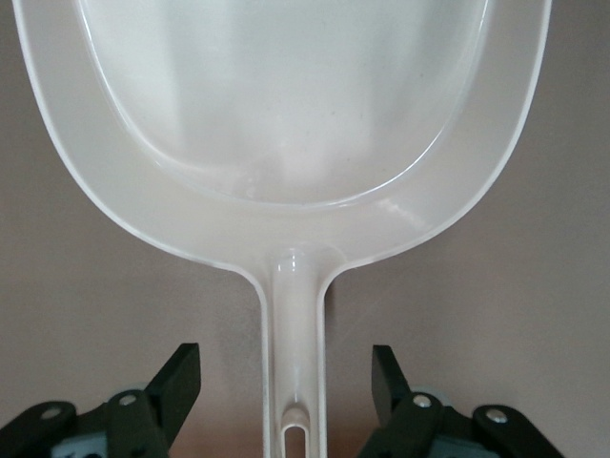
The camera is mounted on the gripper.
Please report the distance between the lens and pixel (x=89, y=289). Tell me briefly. Close to 23.5 cm.
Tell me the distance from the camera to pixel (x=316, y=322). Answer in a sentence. That's 17.5 cm.
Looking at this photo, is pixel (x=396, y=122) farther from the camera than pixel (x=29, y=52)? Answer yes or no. yes
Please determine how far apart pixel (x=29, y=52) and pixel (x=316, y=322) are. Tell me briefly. Best guess: 16.6 cm.
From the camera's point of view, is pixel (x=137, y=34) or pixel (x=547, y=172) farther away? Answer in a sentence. Pixel (x=547, y=172) is further away.
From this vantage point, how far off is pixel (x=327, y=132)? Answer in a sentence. It's 20.6 cm away.
